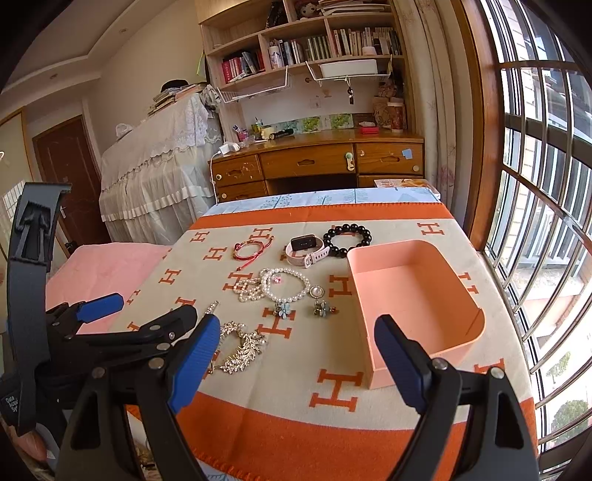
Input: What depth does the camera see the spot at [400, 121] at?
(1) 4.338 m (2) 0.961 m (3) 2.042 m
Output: 2
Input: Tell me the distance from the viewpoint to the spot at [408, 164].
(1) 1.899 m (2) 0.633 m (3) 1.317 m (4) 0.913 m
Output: 4
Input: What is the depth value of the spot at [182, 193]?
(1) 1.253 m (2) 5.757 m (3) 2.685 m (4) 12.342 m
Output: 1
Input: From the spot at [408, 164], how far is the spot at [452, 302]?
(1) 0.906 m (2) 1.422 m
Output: 1
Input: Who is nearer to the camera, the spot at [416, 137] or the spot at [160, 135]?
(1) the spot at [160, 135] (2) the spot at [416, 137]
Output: 2
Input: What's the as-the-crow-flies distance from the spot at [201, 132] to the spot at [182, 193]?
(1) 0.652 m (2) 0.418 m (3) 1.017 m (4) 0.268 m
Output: 2
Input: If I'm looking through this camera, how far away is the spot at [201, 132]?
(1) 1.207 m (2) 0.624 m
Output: 1
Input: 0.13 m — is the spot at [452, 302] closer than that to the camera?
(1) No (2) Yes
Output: 1
